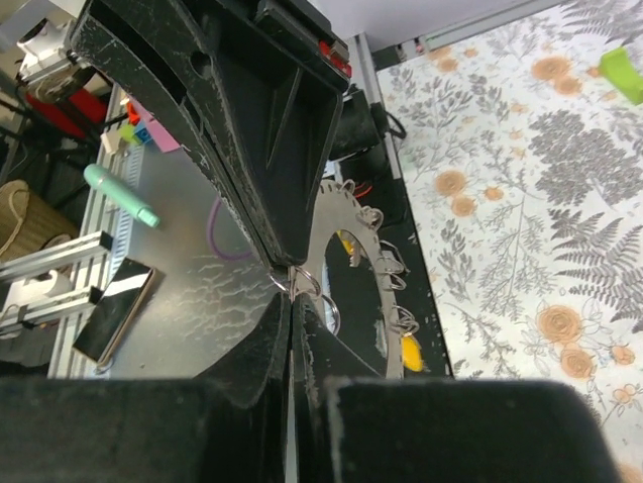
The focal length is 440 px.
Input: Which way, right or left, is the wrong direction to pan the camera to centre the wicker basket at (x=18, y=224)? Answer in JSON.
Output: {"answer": "right"}
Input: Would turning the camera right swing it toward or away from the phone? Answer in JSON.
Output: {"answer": "away from"}
